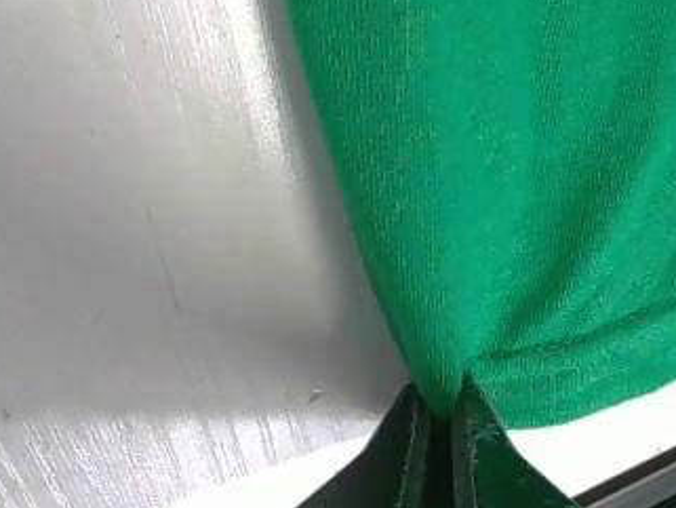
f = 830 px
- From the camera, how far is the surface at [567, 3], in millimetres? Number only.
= 119
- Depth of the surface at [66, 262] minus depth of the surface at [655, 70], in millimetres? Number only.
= -21
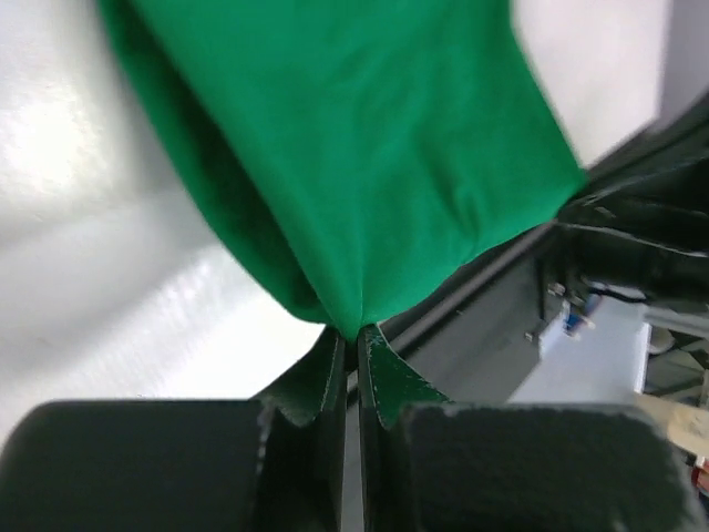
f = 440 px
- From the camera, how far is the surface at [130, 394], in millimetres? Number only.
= 171
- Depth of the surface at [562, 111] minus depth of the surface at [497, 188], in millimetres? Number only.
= 116
